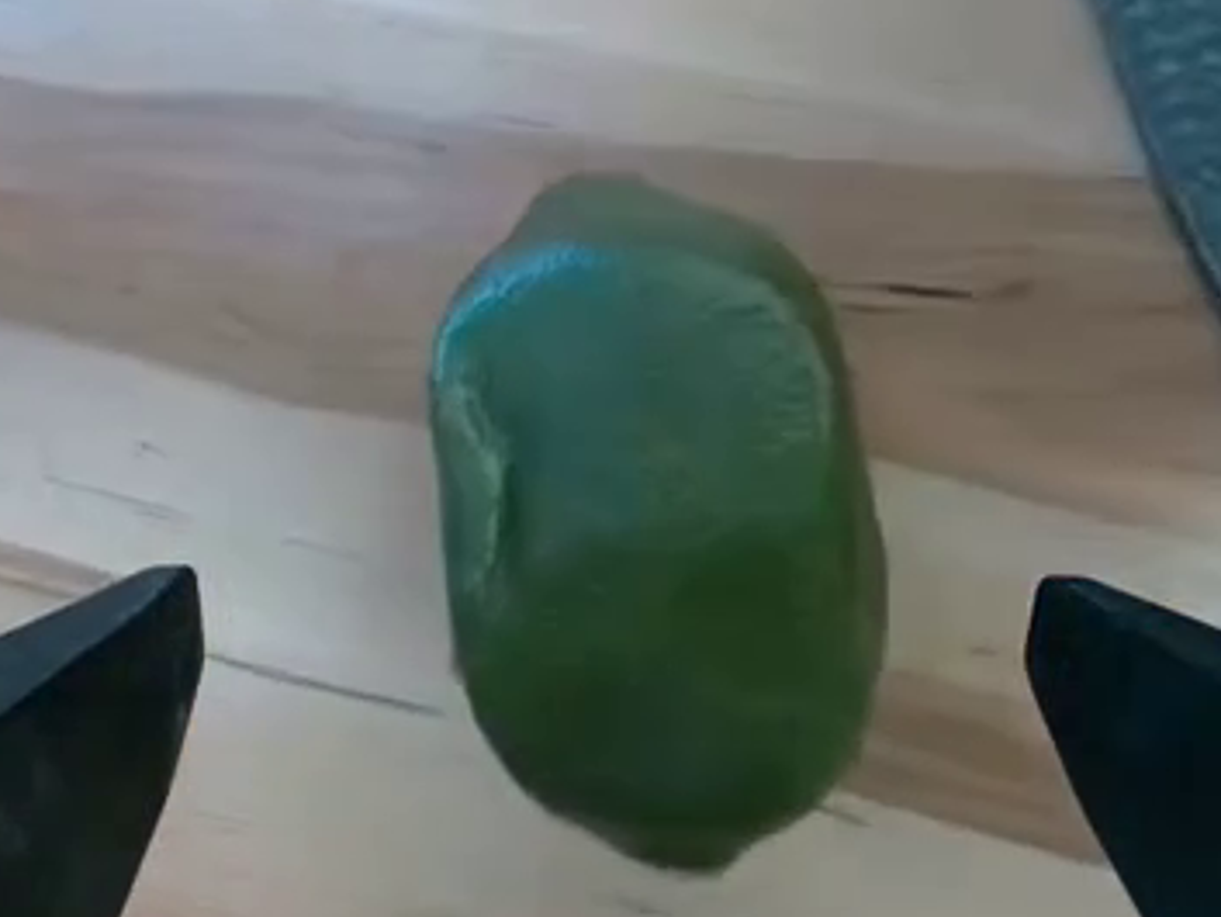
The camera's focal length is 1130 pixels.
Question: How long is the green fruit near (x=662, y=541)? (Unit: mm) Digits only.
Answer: 87

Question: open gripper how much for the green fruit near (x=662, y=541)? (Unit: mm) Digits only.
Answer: 45

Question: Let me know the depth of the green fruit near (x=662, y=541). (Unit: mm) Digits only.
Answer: 111

